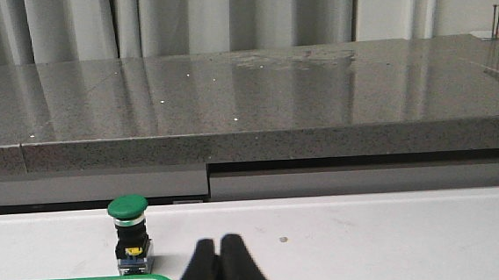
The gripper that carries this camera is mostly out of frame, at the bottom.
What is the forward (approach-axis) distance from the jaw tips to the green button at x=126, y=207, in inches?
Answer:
10.6 inches
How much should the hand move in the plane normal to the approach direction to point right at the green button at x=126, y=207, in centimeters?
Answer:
8.9 centimeters left, then 12.4 centimeters down
